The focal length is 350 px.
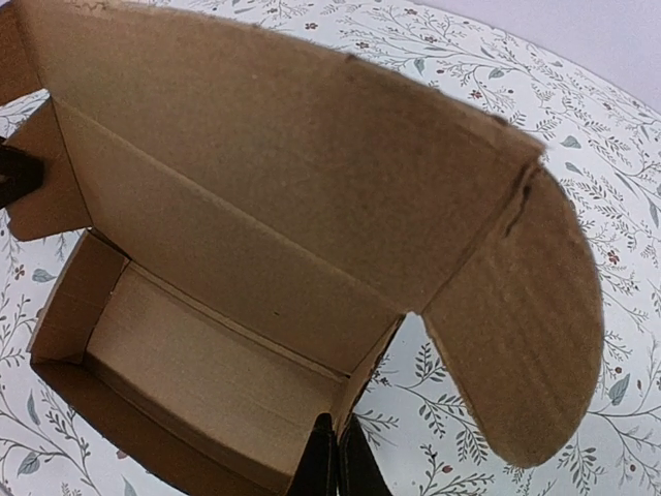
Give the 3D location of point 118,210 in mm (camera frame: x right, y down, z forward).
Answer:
(-107, -18, 154)

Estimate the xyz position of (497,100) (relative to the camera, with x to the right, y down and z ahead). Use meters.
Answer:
(0.176, -0.155, 0.326)

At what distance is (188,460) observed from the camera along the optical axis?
0.556 feet

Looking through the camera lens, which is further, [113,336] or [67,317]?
[113,336]

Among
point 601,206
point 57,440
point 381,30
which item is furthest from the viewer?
point 381,30

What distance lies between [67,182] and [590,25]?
1.948ft

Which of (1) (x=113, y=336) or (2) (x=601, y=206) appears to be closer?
(1) (x=113, y=336)

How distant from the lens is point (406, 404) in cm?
20.3

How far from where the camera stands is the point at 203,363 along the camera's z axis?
0.669ft

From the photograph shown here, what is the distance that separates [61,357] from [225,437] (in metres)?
0.124

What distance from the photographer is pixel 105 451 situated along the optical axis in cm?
17.7

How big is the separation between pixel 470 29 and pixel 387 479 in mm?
510

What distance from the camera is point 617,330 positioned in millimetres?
223

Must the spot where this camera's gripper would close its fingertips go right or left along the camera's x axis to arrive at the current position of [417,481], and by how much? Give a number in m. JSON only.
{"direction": "right", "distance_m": 0.052}

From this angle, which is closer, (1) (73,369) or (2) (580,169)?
(1) (73,369)

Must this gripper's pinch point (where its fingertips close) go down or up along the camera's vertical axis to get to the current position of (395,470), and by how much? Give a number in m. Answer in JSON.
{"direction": "down", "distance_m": 0.086}

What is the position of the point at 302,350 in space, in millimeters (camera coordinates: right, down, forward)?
(-17, 60, 195)

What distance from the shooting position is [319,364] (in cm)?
20.2

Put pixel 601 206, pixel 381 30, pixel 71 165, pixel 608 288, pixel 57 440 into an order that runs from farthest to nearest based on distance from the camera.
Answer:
pixel 381 30
pixel 601 206
pixel 608 288
pixel 57 440
pixel 71 165

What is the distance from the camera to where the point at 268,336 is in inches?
7.99

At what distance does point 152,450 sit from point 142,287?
0.110m

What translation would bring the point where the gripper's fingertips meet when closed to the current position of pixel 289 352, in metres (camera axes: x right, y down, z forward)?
(-0.027, 0.012, 0.113)

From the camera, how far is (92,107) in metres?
0.098

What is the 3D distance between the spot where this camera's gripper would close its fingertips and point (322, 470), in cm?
2.8

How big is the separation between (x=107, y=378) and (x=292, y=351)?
13.4 centimetres

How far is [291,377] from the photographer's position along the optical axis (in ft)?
0.664

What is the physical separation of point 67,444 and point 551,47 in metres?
0.700
